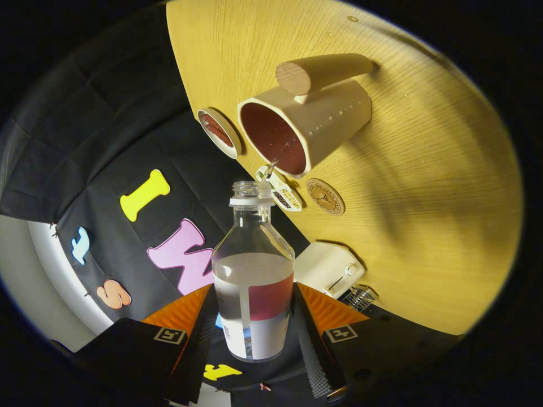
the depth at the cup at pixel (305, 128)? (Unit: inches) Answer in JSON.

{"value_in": 3.6}

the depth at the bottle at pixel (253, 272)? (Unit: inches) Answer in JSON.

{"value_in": 4.1}

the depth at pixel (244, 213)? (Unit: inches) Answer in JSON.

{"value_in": 4.7}

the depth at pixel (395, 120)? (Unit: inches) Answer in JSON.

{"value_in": 4.5}

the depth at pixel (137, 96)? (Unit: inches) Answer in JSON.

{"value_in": 22.1}

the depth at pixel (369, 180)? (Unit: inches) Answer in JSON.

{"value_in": 7.9}

